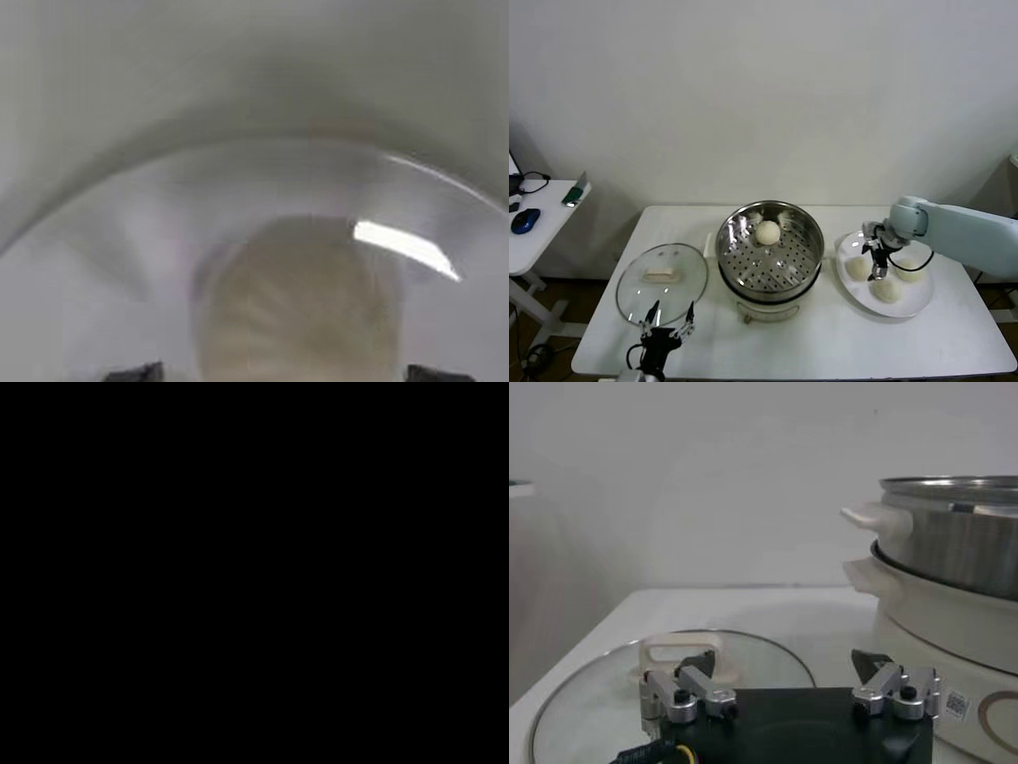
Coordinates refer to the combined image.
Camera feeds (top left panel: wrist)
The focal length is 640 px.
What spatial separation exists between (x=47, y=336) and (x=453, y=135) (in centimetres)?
19.0

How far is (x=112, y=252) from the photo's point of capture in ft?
0.806

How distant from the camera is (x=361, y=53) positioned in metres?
0.279

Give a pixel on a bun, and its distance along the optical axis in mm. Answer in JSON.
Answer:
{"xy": [299, 332], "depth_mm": 260}

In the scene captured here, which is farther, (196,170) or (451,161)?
(451,161)

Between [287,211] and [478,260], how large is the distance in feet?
0.273

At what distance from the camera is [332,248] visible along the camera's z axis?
0.862 feet

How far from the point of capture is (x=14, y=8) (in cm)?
26.2

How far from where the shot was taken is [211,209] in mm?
251

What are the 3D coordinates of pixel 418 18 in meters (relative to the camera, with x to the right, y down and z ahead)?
(0.072, -0.075, 0.284)

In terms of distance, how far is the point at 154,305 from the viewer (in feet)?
0.832

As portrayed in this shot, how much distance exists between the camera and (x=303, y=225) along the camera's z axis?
0.260 m

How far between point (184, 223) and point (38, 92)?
0.265 feet

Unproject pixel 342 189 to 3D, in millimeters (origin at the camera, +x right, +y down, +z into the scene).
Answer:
(35, 0, 258)

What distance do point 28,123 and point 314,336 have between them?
0.145m

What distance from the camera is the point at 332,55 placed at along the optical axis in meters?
0.278
